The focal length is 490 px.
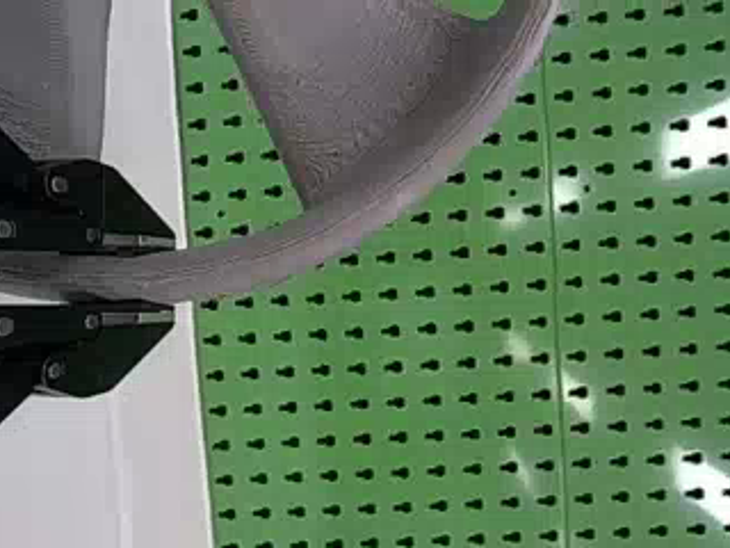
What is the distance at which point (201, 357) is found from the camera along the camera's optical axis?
0.691m

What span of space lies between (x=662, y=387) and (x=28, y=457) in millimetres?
716

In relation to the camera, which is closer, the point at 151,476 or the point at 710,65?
the point at 151,476

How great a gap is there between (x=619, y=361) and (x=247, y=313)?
0.510 metres

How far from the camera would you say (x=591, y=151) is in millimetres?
652

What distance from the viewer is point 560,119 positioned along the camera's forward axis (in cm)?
65.4

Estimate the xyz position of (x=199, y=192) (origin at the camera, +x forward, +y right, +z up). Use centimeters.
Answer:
(68.5, -22.9, 11.2)

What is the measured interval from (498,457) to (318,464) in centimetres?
24.9

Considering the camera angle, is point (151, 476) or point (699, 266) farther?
point (699, 266)

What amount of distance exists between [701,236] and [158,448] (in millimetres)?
740

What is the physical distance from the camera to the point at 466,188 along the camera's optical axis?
2.181ft

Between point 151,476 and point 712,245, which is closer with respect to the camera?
point 151,476

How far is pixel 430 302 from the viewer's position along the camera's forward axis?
670 millimetres

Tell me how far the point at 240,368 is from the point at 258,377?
0.029 meters

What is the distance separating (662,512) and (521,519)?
0.625 feet

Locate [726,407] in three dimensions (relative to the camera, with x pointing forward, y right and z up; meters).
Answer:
(0.647, 0.486, -0.180)

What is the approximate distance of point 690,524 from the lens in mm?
651

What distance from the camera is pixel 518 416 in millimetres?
665

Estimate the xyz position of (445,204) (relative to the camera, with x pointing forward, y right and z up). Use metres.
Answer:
(0.667, 0.109, 0.094)

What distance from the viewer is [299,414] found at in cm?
68.4

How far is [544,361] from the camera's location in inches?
26.17
